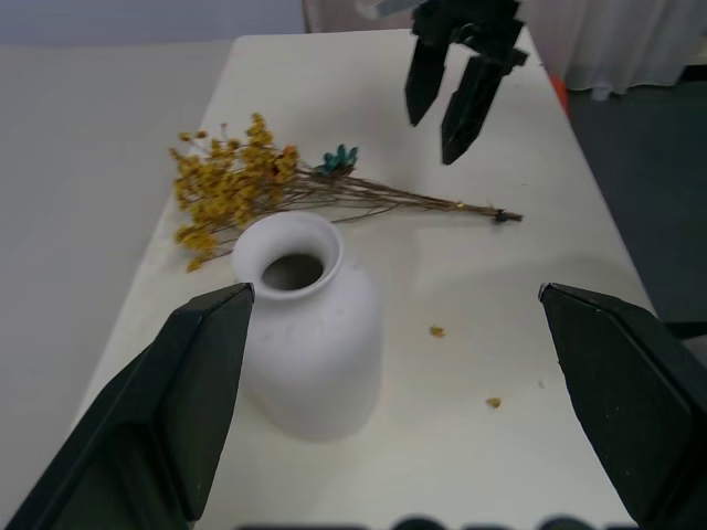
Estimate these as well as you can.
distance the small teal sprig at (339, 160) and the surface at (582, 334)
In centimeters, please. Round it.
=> Roughly 29 cm.
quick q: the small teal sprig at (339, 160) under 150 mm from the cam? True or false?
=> False.
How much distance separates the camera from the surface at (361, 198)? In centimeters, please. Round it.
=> Roughly 38 cm.
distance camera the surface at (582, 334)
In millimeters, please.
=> Roughly 85 mm.
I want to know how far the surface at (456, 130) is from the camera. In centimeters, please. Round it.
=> Roughly 28 cm.
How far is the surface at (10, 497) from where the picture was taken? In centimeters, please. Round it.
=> Roughly 26 cm.
